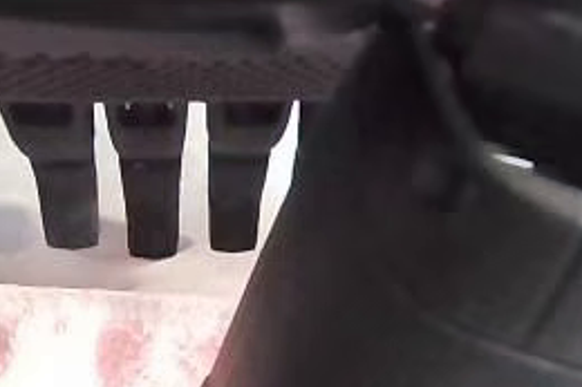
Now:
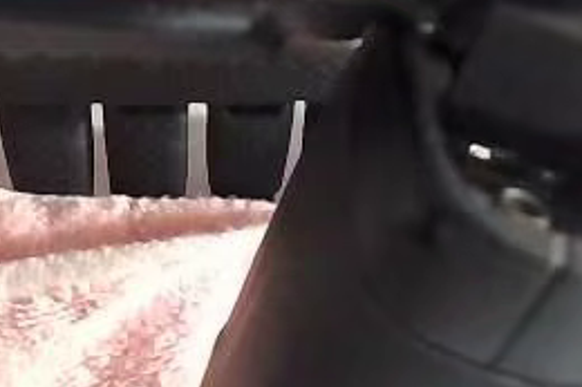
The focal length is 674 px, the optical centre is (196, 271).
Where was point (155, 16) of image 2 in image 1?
on the gripper
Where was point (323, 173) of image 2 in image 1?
moved
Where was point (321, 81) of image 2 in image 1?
on the gripper
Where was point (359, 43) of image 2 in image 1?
on the gripper
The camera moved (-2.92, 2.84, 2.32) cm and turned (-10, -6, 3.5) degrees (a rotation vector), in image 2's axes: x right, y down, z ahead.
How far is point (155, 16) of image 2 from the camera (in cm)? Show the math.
Same point in image 1: it moves with the camera, so can't triangulate
Depth by eye ≈ 5.7 cm
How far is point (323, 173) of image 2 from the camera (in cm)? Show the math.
Same point in image 1: it moved, so can't triangulate
Depth by eye ≈ 12.0 cm
